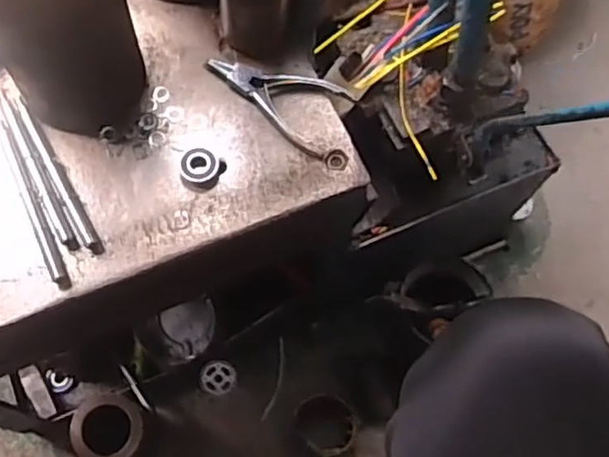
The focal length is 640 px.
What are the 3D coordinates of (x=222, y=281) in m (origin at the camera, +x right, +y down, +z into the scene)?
(-0.118, 0.075, 0.907)

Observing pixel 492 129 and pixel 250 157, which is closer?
pixel 250 157

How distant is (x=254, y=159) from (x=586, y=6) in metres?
0.887

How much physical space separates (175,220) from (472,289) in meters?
0.439

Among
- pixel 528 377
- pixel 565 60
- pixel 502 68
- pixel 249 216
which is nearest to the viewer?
pixel 528 377

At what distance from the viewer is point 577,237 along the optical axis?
41.09 inches

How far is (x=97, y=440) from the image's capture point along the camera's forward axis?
2.470 ft

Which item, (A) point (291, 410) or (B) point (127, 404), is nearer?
(B) point (127, 404)

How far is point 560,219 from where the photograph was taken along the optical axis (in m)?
1.042

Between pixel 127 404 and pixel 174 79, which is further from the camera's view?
pixel 127 404

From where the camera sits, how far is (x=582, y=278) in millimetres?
1026

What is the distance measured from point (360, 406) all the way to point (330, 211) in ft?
0.946

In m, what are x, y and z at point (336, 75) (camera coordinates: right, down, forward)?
(0.032, -0.159, 0.682)

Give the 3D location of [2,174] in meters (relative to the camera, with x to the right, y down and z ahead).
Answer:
(-0.261, -0.047, 0.537)

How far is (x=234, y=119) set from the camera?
58.1 cm

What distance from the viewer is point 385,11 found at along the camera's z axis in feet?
2.488

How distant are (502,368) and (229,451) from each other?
0.519 meters

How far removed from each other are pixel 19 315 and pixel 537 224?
80.2 centimetres

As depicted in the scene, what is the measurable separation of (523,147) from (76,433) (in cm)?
64.1

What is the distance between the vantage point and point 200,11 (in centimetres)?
61.8

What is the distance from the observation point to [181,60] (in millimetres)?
601

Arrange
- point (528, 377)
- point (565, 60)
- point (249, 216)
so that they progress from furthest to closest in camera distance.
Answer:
point (565, 60)
point (249, 216)
point (528, 377)

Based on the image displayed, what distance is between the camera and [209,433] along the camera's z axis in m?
0.892
